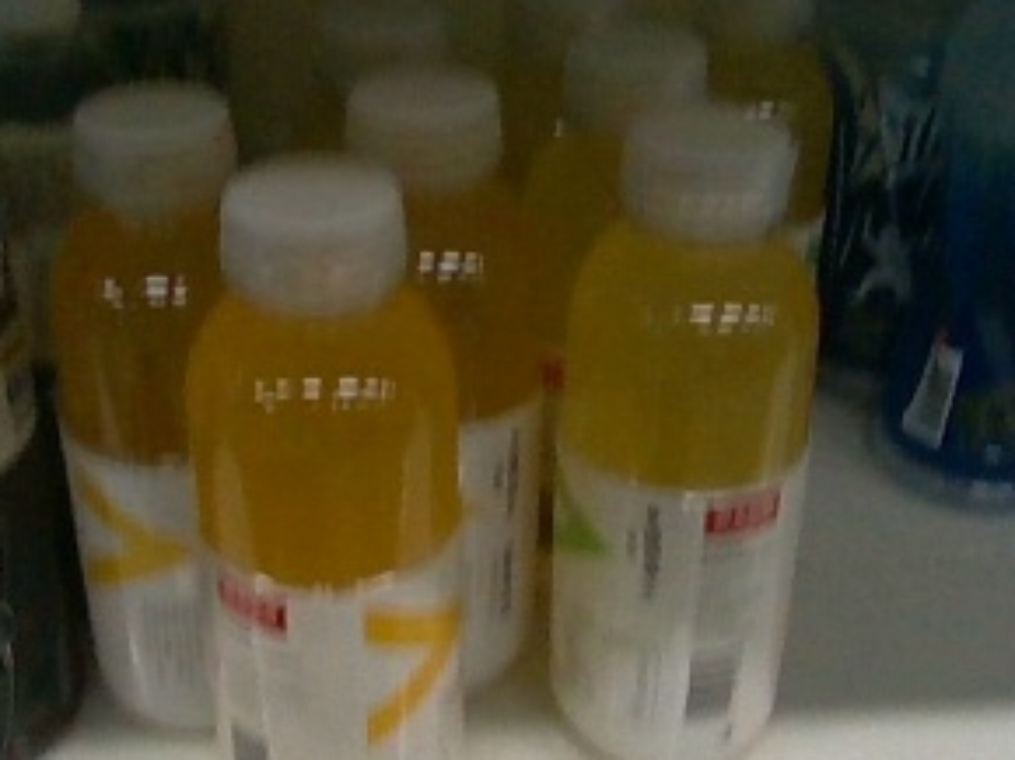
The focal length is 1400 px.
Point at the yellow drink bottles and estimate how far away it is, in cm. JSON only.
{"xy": [323, 488], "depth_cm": 30.5}
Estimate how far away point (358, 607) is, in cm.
31.7
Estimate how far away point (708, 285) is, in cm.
32.9
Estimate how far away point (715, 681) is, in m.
0.371
